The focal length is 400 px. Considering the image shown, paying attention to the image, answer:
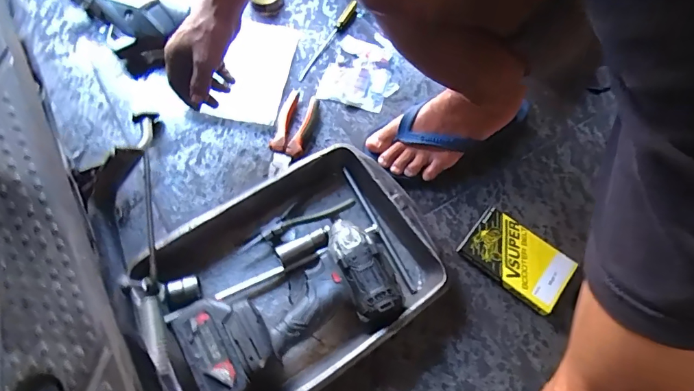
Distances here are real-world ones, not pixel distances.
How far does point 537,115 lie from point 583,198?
14.9 centimetres

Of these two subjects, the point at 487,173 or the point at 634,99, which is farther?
the point at 487,173

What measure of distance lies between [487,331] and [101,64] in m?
0.717

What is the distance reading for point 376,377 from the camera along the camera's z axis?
0.485 meters

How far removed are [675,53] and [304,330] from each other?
15.58 inches

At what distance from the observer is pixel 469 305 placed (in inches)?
20.83

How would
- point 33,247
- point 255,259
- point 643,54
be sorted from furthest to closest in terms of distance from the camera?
point 255,259 > point 33,247 > point 643,54

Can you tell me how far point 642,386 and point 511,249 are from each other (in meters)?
0.310

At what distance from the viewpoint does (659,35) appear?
17.2 cm

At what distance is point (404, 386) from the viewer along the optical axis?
0.485 metres

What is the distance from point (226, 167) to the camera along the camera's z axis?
0.591 metres

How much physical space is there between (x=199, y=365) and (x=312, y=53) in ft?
1.669

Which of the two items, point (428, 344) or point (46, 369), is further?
point (428, 344)

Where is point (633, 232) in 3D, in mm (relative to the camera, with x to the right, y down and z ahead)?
(137, 18, 199)

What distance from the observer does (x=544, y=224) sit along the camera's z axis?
576 millimetres

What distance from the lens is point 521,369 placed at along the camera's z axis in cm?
50.0

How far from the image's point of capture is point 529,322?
524 mm

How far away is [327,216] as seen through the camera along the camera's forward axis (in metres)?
0.521

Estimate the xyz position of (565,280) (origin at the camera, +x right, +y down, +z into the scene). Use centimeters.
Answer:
(27.6, 10.8, 52.3)

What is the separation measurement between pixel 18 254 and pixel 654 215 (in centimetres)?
29.9

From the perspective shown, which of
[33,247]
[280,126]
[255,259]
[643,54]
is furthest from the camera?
[280,126]

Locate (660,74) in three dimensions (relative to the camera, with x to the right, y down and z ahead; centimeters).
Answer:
(13.0, -5.0, 17.4)

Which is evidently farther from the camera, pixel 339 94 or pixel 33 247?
pixel 339 94
